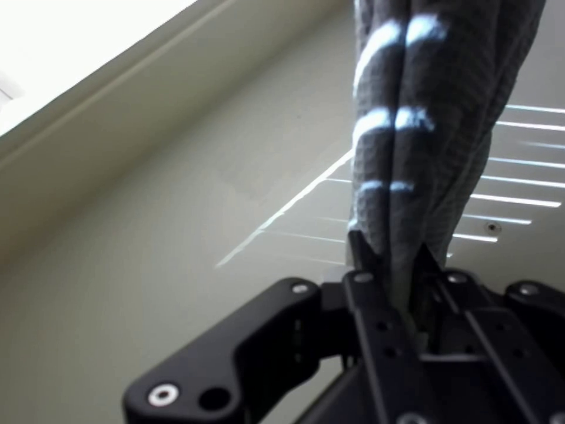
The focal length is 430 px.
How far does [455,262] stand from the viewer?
12.12 inches

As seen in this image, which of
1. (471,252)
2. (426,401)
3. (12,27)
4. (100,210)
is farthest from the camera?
(100,210)

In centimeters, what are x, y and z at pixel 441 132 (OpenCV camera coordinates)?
(4.8, -2.4, 12.8)

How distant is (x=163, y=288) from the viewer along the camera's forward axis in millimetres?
332

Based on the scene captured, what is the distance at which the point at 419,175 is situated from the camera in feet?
0.439

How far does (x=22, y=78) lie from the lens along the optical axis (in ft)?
0.897

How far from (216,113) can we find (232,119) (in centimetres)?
1.6

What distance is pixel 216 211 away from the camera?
1.137 feet

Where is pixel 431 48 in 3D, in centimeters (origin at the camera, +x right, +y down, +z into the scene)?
(4.2, -4.6, 11.9)

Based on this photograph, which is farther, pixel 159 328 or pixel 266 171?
pixel 266 171

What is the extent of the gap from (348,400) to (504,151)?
307mm

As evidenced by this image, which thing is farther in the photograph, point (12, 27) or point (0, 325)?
point (0, 325)

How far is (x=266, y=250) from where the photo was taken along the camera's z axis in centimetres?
33.0

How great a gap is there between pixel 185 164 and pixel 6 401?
0.707ft

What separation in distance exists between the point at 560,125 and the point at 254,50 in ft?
0.832

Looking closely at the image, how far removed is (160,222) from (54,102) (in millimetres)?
113

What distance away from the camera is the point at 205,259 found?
1.097 feet

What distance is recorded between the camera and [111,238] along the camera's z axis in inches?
13.80

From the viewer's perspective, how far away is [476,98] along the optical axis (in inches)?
4.94

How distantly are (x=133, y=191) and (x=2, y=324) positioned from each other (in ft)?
0.455

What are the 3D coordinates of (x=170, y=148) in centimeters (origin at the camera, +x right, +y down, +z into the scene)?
(-9.4, -5.4, 36.9)

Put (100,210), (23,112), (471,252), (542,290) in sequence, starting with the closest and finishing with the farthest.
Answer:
(542,290) < (23,112) < (471,252) < (100,210)
